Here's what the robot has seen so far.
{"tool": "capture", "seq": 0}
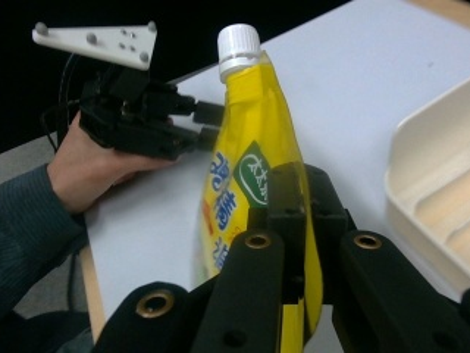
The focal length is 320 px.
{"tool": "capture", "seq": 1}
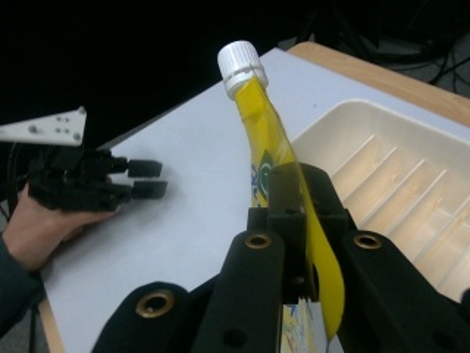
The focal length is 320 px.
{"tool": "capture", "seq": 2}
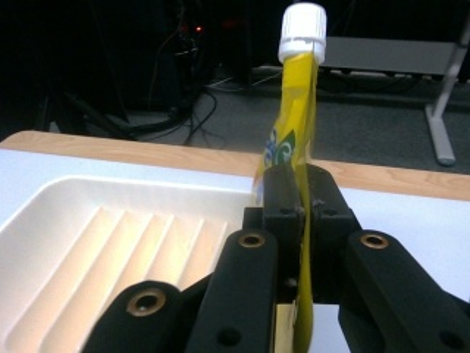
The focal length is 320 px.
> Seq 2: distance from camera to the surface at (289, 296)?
Somewhere near 82 mm.
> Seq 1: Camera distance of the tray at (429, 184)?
Roughly 285 mm from the viewpoint.
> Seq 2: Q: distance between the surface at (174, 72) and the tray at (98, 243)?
1330 mm or so.
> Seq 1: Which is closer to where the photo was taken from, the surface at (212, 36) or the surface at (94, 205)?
The surface at (94, 205) sits closer.
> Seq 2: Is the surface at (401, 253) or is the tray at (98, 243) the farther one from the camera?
I'd go with the tray at (98, 243).
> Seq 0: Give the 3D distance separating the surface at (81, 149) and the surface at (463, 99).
It's about 317 mm.
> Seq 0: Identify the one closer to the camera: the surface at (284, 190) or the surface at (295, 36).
Looks like the surface at (284, 190).
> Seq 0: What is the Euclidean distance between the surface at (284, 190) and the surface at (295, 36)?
It's about 426 mm.
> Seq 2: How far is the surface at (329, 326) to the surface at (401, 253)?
About 245 mm, straight-line.
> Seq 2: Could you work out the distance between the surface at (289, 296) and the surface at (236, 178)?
Estimated: 352 mm.
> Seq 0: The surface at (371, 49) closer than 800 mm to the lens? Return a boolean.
true
